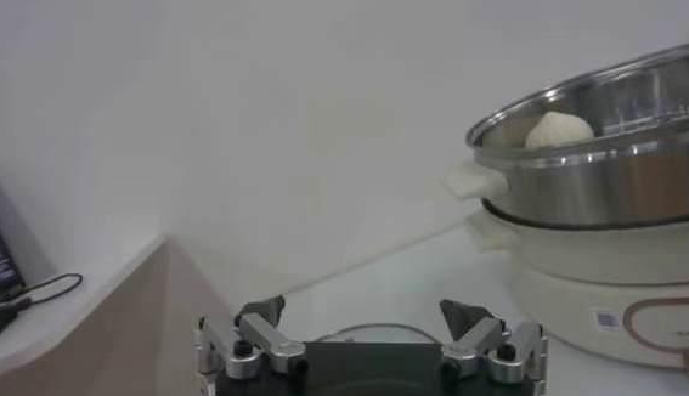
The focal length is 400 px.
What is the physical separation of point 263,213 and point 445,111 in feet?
1.223

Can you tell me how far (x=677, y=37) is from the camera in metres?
0.680

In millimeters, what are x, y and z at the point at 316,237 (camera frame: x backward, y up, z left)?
(-749, -74, 52)

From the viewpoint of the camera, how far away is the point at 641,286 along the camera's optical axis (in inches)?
12.55

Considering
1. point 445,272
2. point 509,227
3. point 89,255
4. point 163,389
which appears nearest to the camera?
point 509,227

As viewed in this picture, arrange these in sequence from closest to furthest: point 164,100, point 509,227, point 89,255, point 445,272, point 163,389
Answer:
point 509,227 → point 445,272 → point 164,100 → point 89,255 → point 163,389

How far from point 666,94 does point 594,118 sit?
0.071 metres

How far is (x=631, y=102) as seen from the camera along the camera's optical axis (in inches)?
18.15

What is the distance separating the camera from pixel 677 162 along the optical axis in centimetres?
27.2

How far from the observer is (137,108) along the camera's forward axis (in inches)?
26.65

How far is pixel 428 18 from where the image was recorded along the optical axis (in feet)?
2.165

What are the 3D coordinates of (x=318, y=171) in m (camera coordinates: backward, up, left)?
(-0.718, 0.046, 0.046)

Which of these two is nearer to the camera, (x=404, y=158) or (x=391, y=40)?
(x=391, y=40)

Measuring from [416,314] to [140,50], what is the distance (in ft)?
1.964

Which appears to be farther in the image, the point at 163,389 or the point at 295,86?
the point at 163,389

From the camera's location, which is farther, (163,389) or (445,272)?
(163,389)

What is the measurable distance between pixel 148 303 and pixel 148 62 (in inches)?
17.45

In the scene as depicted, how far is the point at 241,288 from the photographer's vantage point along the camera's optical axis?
2.528 ft

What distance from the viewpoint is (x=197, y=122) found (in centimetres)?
68.7

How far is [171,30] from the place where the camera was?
25.54 inches

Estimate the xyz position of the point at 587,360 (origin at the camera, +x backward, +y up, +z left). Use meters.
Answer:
(-0.385, -0.160, -0.240)

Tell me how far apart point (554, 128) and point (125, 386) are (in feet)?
2.982

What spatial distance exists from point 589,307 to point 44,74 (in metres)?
0.833
